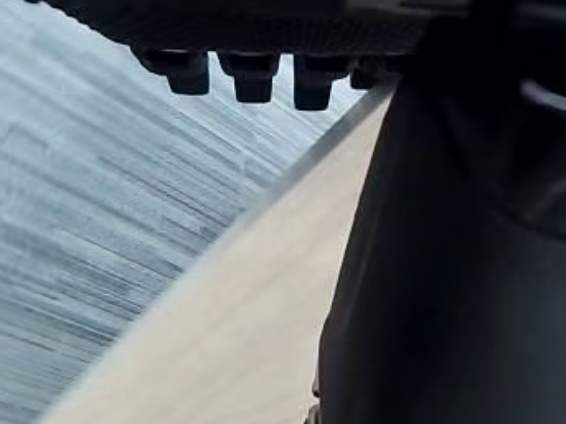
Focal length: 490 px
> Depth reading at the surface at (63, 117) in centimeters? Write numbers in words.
ninety-six centimetres
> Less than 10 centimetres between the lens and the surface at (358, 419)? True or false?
true
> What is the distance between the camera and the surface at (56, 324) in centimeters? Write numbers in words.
seventy-five centimetres
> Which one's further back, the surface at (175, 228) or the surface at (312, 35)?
the surface at (175, 228)
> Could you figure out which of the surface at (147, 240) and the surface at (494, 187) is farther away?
the surface at (147, 240)
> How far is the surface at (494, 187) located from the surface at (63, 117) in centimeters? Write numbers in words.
one hundred three centimetres
